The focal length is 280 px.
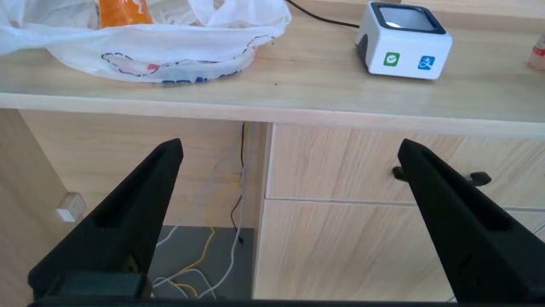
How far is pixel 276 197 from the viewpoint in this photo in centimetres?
39.3

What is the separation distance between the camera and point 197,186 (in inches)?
40.41

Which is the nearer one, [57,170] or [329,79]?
[329,79]

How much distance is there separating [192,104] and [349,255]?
377mm

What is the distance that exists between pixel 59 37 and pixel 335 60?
31.8 cm

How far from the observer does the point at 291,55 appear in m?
0.391

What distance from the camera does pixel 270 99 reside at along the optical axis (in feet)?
0.979

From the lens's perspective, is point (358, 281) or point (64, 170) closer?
point (358, 281)

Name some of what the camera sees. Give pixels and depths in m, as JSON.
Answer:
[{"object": "drawers", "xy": [374, 230], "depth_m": 0.442}]

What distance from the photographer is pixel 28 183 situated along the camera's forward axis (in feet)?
2.829

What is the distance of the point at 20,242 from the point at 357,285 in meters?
1.008

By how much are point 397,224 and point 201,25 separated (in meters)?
0.416

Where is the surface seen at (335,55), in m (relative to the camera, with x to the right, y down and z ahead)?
(0.093, -0.150, 0.402)

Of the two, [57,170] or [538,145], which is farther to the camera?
[57,170]

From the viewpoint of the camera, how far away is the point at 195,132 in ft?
2.847

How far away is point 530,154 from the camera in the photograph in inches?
13.67

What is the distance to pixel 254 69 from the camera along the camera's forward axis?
349 millimetres

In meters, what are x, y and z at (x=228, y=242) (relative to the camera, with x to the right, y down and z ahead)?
(-0.180, 0.351, 1.151)
